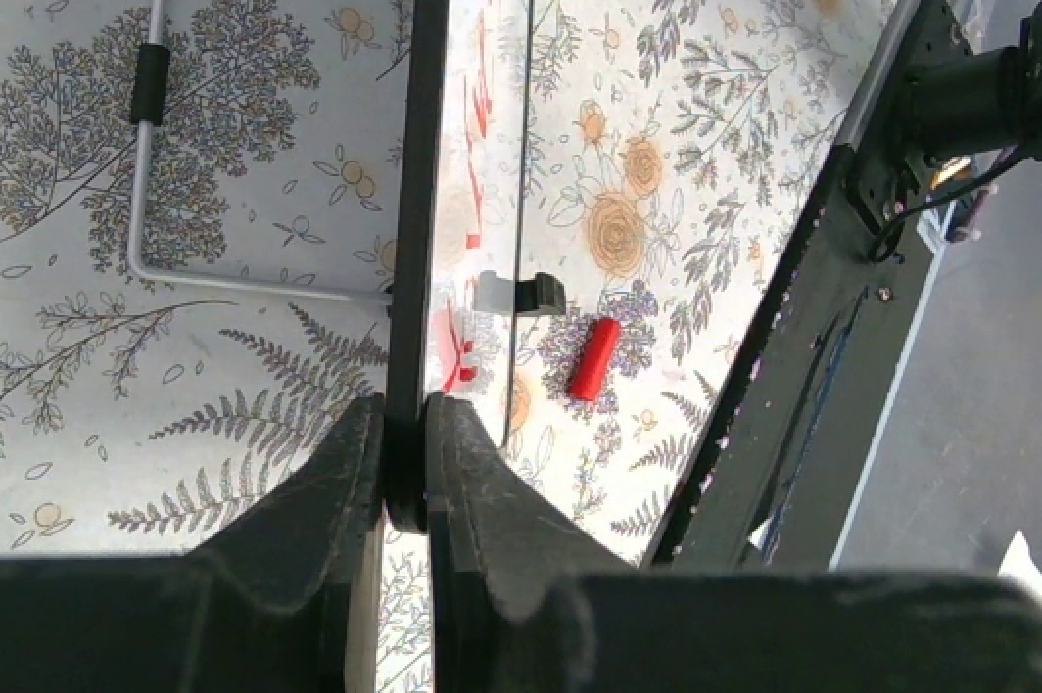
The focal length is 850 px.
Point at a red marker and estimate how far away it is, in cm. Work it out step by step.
Position in the image: (604, 331)
Endpoints: (580, 397), (611, 319)
Apparent size = √((611 - 580)² + (397 - 319)²) = 84 px
True size ≈ 4.0 cm
Distance from the camera = focal length · true size / apparent size = 850 · 4.0 / 84 = 40.5 cm
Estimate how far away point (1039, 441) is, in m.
0.666
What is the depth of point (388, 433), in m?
0.125
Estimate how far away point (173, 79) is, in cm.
29.2
